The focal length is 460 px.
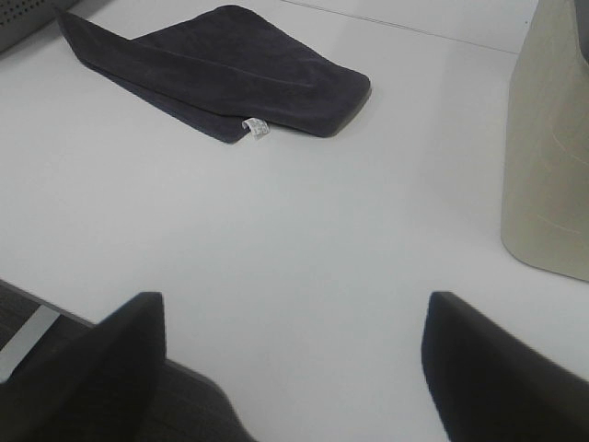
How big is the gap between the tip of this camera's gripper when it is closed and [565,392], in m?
0.06

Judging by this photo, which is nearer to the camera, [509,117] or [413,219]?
[413,219]

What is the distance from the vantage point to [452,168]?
19.35 inches

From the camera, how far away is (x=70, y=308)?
37.8 centimetres

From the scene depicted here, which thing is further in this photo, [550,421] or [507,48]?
[507,48]

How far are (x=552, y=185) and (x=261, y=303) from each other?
0.24 meters

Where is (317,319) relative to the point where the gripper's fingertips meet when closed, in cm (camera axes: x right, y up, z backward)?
(1.9, -6.2, -25.6)

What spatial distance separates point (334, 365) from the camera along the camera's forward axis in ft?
1.16

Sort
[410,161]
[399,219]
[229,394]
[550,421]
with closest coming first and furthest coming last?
1. [550,421]
2. [229,394]
3. [399,219]
4. [410,161]

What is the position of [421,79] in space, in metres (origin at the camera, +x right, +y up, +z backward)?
(0.161, 0.160, -0.591)

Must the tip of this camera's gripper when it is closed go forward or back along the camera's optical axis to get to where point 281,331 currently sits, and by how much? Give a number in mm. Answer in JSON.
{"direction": "forward", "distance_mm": 248}

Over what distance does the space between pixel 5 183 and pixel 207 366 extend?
0.29 m

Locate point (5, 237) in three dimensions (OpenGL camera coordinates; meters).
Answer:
(-0.262, -0.029, -0.422)

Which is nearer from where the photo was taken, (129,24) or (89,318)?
(89,318)

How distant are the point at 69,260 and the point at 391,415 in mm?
295

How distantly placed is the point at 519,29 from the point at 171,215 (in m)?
0.57

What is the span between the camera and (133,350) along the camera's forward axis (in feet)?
0.32

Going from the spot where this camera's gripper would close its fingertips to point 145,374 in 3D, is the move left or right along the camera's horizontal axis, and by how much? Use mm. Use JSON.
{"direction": "left", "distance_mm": 34}

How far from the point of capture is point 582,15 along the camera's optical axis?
31.8 cm

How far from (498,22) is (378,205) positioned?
0.42 m

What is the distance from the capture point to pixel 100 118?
20.75 inches

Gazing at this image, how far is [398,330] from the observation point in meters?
0.37

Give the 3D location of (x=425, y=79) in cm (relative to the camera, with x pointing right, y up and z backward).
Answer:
(16.7, 16.0, -59.1)

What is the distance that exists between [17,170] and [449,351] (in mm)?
491

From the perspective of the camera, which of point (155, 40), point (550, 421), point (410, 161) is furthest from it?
point (155, 40)

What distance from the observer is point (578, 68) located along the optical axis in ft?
1.01

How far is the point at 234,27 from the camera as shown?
654 mm
